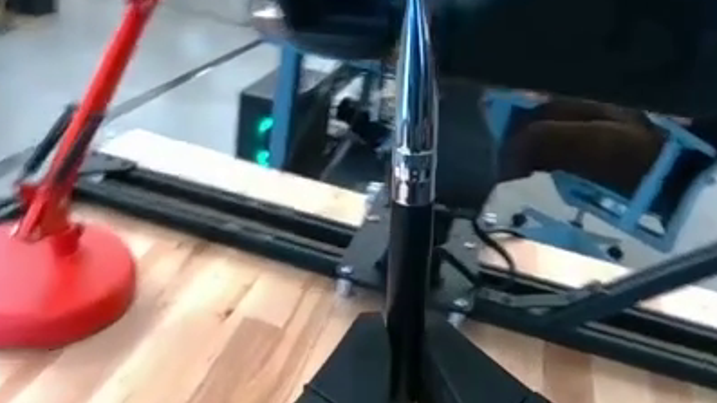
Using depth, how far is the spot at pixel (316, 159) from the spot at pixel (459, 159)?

~178.9 cm

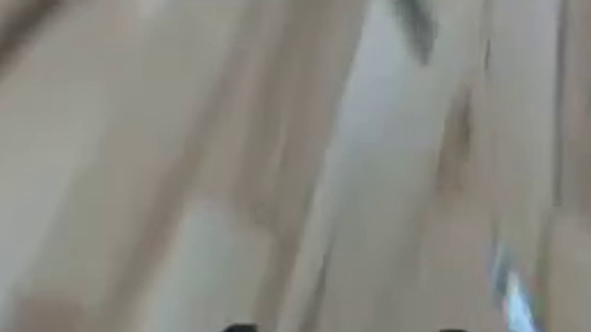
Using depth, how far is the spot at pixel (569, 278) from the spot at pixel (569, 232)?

~2.1 cm

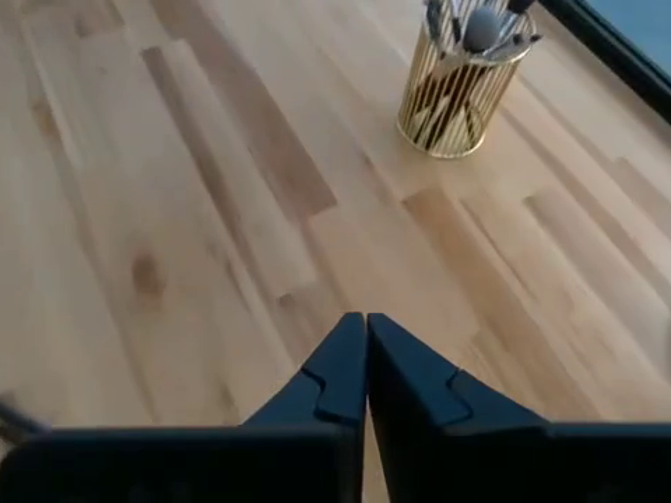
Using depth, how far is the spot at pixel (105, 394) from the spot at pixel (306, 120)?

~26.2 cm

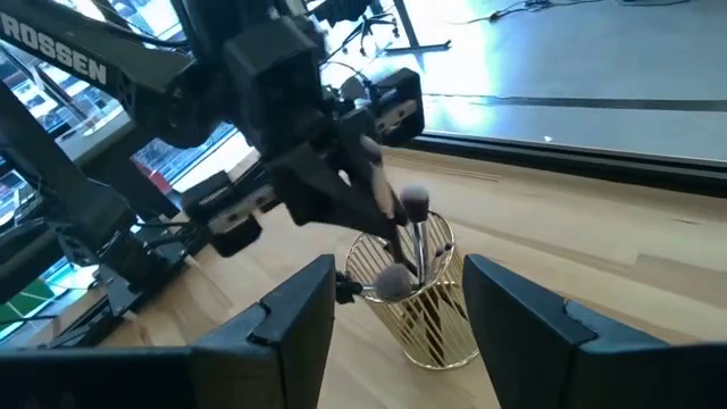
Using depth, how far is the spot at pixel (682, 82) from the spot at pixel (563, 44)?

~80.4 cm

